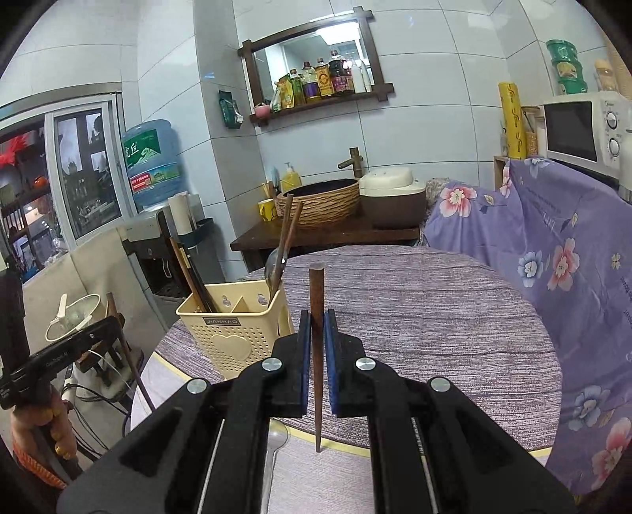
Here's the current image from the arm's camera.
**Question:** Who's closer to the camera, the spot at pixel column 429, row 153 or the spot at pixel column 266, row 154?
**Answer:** spot at pixel column 429, row 153

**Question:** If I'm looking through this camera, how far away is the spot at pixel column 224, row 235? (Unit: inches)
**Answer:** 44

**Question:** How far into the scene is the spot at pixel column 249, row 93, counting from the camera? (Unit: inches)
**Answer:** 45

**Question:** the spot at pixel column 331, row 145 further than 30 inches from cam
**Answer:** Yes.

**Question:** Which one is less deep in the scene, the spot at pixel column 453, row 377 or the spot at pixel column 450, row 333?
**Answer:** spot at pixel column 453, row 377

